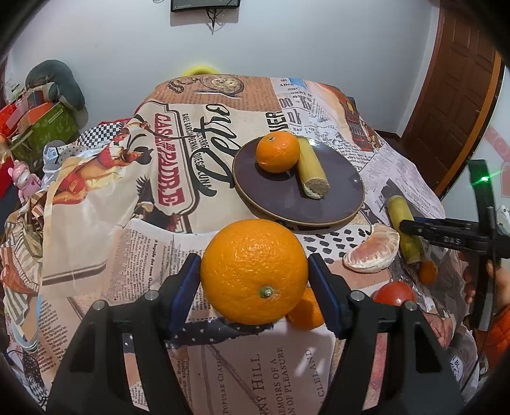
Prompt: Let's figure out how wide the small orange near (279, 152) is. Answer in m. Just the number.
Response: 0.061

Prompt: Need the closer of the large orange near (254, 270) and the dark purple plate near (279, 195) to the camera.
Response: large orange

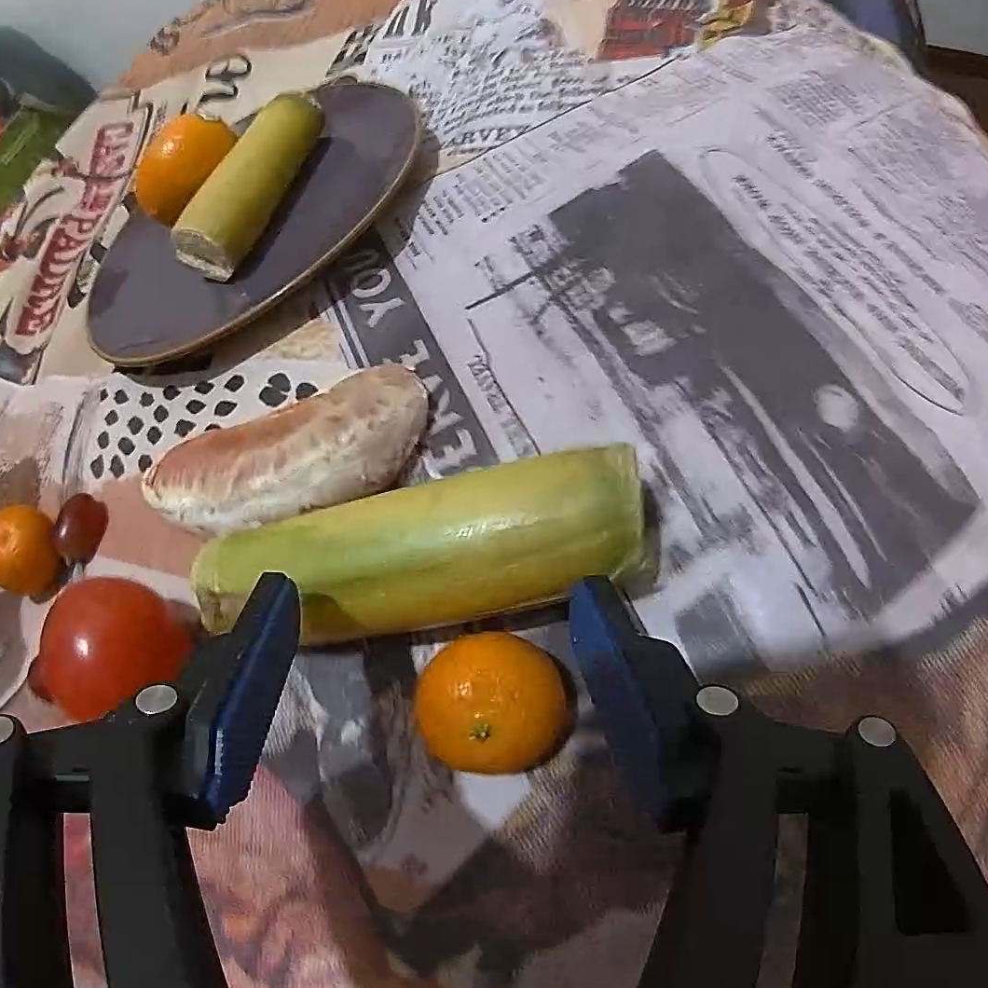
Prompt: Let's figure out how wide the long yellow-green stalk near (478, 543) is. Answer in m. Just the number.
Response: 0.033

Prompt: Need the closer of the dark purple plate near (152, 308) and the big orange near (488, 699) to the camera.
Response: big orange

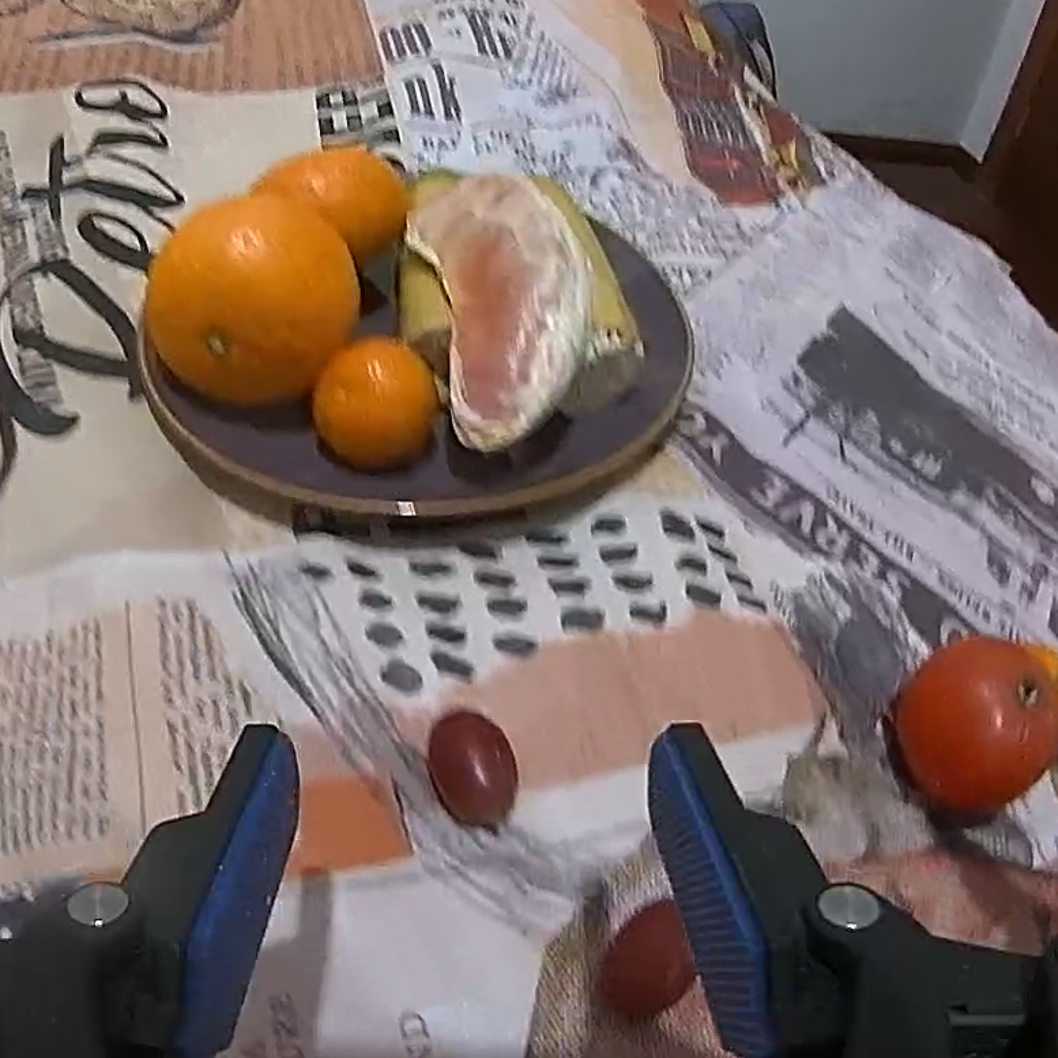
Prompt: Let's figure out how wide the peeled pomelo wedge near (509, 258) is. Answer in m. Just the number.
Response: 0.043

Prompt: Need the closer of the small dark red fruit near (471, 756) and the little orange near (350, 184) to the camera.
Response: small dark red fruit

